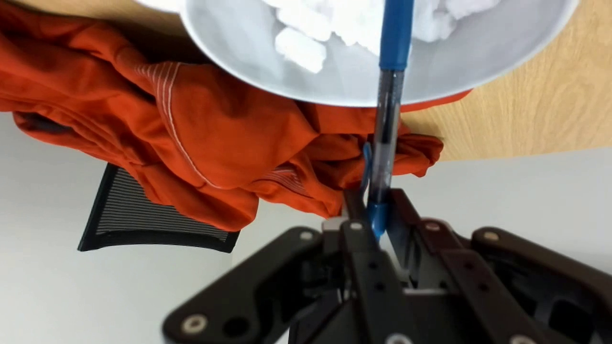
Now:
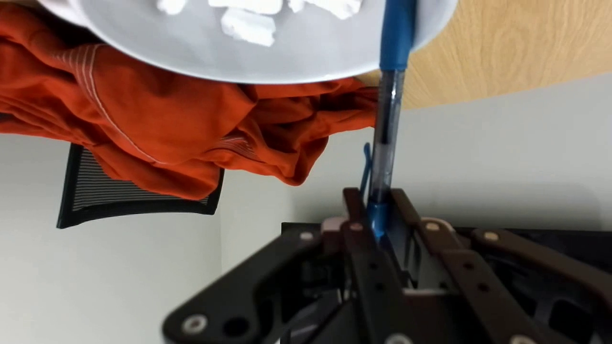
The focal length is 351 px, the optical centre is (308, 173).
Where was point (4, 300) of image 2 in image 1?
[8, 321]
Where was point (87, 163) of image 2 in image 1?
[121, 185]
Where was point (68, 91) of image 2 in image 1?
[135, 108]
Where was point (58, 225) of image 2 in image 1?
[79, 248]
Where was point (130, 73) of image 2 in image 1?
[205, 92]
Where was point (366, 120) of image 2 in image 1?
[409, 166]
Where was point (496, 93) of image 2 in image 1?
[541, 151]
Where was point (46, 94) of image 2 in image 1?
[106, 112]
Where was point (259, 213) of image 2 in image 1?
hidden
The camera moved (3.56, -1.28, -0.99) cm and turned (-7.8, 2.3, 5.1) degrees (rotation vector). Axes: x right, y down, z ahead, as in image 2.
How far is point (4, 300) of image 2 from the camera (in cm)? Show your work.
In image 1: (8, 321)
Lens distortion: small
With the camera's turn undone = (8, 321) rotated by (7.8, -2.3, -5.1) degrees = (12, 297)
Disparity in x = 12 - 4 = 8 px, too small to triangulate
Estimated depth ~ 109.9 cm
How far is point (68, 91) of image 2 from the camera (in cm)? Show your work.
In image 1: (135, 108)
Lens distortion: small
With the camera's turn undone = (135, 108) rotated by (7.8, -2.3, -5.1) degrees = (103, 72)
Disparity in x = 103 - 68 = 35 px
Pixels from centre = 103 - 308 = -205 px
Depth = (focal length * move right - pixels from centre * move ahead) / disparity = (351 * 3.56 - (-205) * (-0.99)) / 35 = (1249.56 - 202.95) / 35 = 1046.61 / 35 = 29.9 cm
